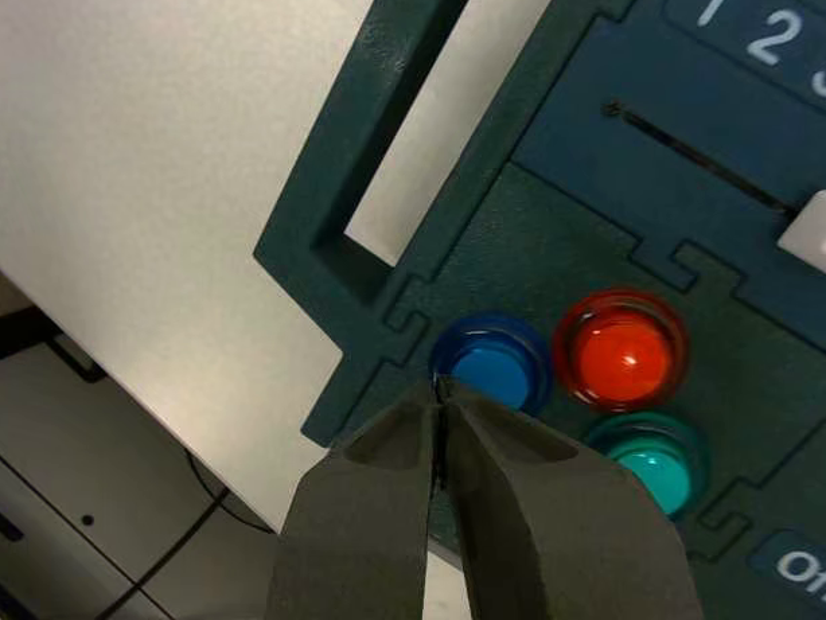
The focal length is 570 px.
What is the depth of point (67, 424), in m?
0.480
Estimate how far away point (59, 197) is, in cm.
27.0
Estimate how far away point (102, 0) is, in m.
0.240
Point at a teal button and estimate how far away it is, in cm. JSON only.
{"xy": [646, 455], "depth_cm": 14.2}
